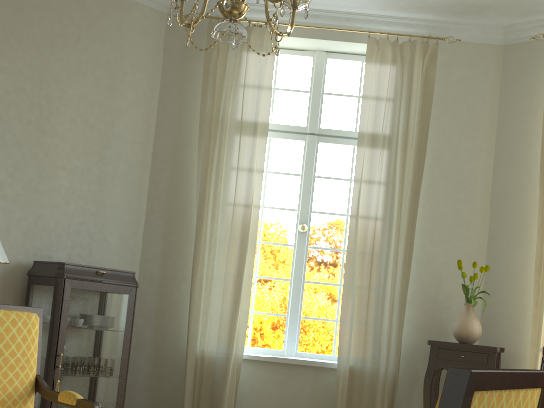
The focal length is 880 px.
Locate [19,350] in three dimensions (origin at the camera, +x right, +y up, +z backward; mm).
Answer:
(-1194, -690, -4111)

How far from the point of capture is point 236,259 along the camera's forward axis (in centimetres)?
665

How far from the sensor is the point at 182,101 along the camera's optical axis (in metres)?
7.06

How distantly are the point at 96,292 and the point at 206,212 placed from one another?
117cm

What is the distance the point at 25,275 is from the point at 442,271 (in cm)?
314

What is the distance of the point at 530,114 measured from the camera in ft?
22.2

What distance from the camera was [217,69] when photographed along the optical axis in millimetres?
6879

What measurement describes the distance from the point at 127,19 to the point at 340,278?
2.64 meters

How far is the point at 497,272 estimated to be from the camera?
6.73m

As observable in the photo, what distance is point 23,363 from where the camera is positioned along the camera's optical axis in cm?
412

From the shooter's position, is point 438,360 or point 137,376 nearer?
point 438,360

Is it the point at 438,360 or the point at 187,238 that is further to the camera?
the point at 187,238

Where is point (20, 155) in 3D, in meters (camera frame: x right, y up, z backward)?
(-1.77, 0.34, -6.23)

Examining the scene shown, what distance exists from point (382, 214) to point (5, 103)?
2.86m

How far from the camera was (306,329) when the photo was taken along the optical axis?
7.11m

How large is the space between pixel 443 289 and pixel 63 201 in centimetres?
296

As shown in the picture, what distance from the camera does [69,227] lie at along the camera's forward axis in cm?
648

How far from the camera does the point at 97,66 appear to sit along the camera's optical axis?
6.69 m

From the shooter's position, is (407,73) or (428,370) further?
(407,73)

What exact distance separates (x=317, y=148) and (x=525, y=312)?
2.12m

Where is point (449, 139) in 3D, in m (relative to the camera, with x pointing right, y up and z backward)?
(1.39, 0.51, -6.96)
